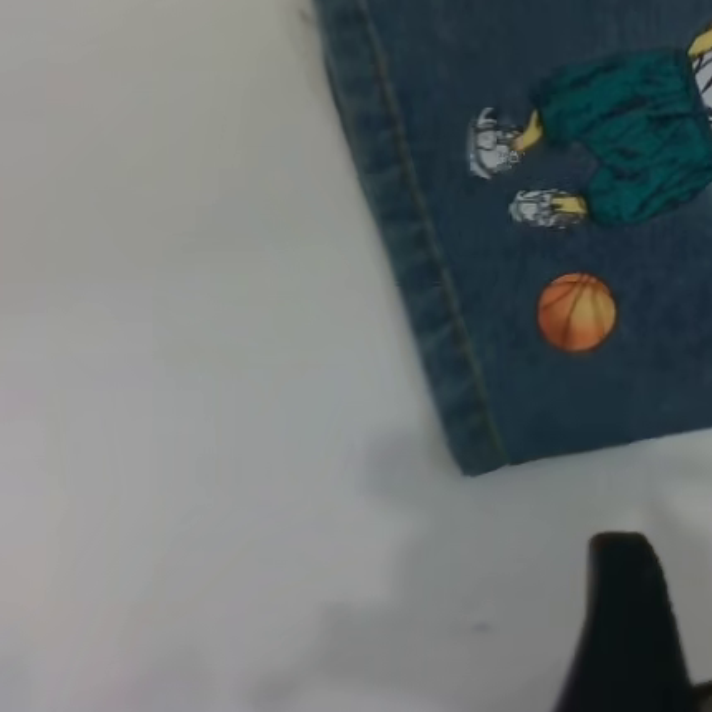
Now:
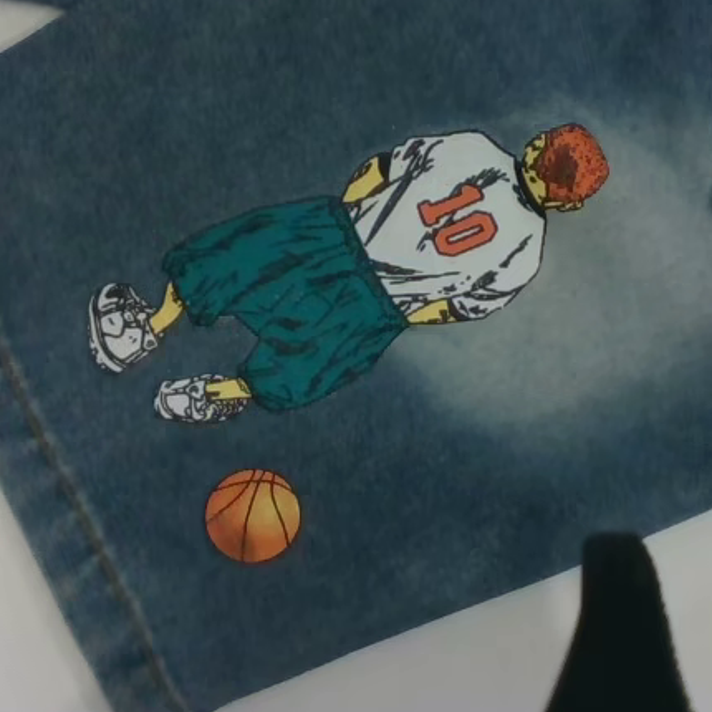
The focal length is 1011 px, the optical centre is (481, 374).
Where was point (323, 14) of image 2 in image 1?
out of view
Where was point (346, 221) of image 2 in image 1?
[688, 70]
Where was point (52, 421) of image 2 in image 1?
[431, 212]
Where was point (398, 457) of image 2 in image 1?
[706, 279]
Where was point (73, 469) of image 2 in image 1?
[442, 252]
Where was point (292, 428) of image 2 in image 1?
[618, 242]
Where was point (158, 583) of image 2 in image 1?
[494, 354]
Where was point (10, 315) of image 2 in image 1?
[408, 126]
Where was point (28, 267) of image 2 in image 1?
[427, 89]
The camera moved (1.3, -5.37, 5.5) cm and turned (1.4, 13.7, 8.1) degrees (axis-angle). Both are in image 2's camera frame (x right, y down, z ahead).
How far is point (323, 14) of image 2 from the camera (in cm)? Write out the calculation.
Same point in image 1: out of view, so can't triangulate
Depth ~ 31.8 cm
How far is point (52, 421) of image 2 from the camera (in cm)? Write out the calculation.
Same point in image 1: (431, 212)
Lens distortion: small
With the camera's turn undone = (431, 212) rotated by (-1.4, -13.7, -8.1) degrees = (160, 257)
Shift in y = 257 - 421 = -164 px
Pixels from centre = 257 - 374 = -117 px
Depth = (focal length * move down - pixels from centre * move ahead) / shift = (1011 * (-5.37) - (-117) * 5.5) / (-164) = (-5429.07 - (-643.5)) / (-164) = -4785.57 / (-164) = 29.2 cm
